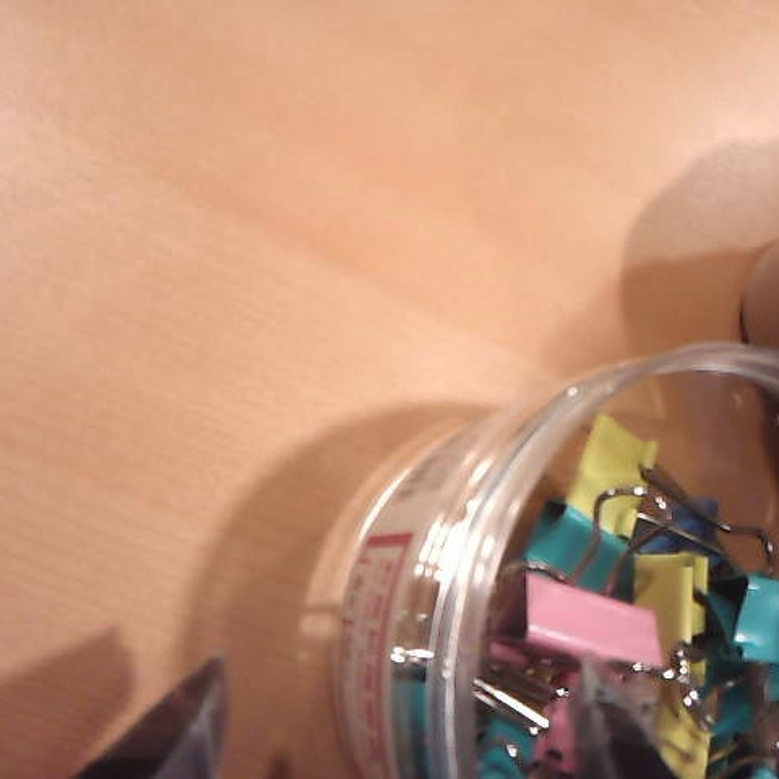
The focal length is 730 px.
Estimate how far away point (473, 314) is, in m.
0.168
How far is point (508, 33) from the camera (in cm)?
18.8
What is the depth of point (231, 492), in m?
0.140
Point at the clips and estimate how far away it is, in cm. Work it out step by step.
Location: (635, 609)
Edge pixels: (508, 599), (659, 658)
Span in the image = √((659 − 508)² + (658 − 599)²) = 162 px
True span ≈ 2.7 cm
Distance from the camera = focal length × true span ÷ span in the image = 730 × 2.7 ÷ 162 = 12.2 cm
